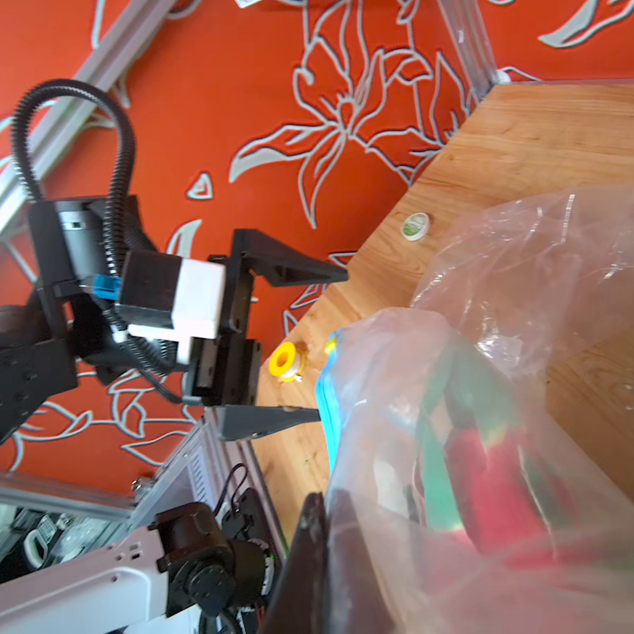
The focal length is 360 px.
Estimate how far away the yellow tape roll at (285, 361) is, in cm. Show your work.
Real size ≈ 6.3 cm
Edge pixels: (285, 342), (285, 382)
Size in the image = 382 - 342 = 40 px
Distance from the camera = focal length * real size / size in the image = 360 * 6.3 / 40 = 56.7 cm
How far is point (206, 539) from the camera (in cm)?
36.5
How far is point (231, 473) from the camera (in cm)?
56.2
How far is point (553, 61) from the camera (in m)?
0.549
